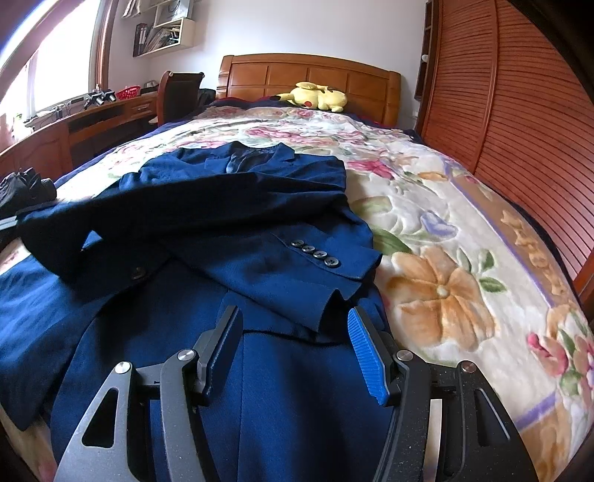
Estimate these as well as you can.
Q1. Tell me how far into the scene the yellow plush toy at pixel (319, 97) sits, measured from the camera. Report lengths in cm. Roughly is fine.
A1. 131 cm

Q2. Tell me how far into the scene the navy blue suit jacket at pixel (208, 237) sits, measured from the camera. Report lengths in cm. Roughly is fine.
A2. 23 cm

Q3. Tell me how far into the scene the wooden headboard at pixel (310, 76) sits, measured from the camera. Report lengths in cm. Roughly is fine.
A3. 145 cm

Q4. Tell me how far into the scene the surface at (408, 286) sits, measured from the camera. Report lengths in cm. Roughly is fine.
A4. 22 cm

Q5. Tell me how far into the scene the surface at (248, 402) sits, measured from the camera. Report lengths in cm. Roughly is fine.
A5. 11 cm

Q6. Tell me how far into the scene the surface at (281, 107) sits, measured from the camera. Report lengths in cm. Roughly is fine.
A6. 124 cm

